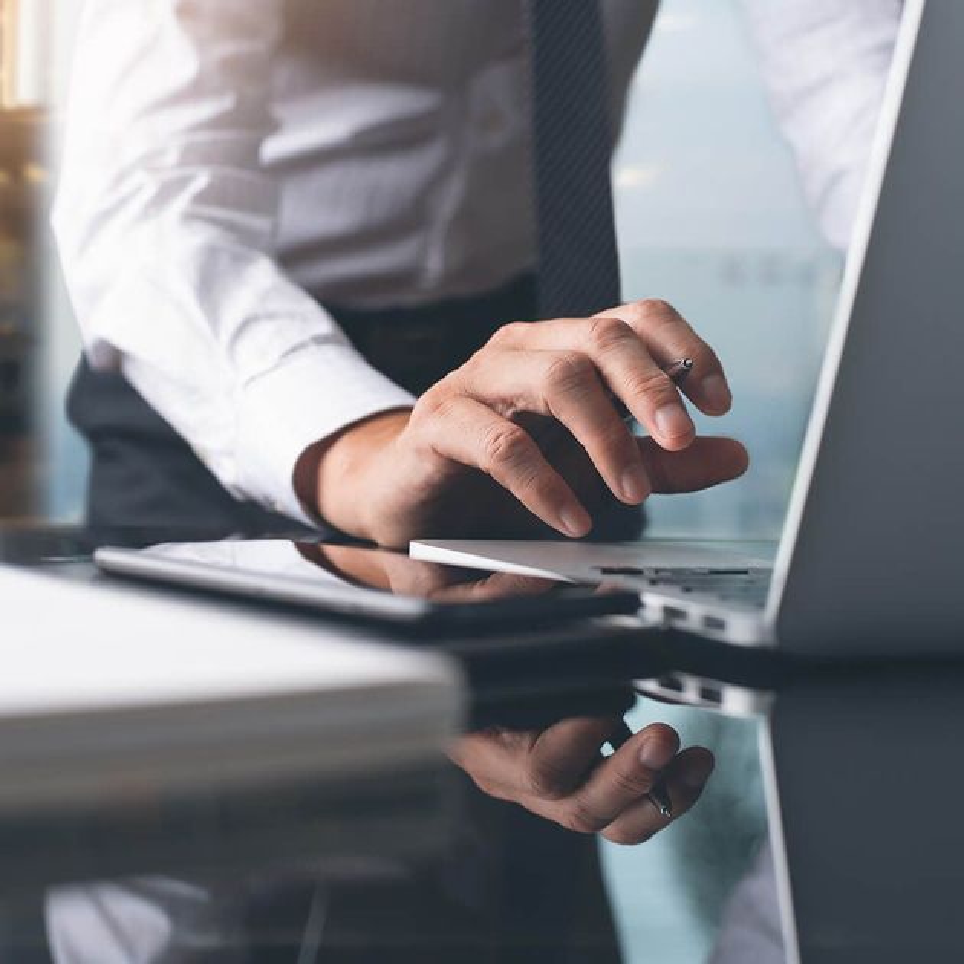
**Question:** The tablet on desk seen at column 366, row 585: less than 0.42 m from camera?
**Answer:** No.

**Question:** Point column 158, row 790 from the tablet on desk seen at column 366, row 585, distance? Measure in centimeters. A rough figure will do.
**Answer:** 21 cm.

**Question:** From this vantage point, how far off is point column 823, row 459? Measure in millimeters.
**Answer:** 733 mm.

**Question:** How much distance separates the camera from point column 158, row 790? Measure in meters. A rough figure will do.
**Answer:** 0.59 m.

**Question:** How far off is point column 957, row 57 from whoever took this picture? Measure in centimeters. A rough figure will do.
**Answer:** 71 cm.

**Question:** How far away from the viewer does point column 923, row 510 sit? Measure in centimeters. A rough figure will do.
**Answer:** 75 cm.

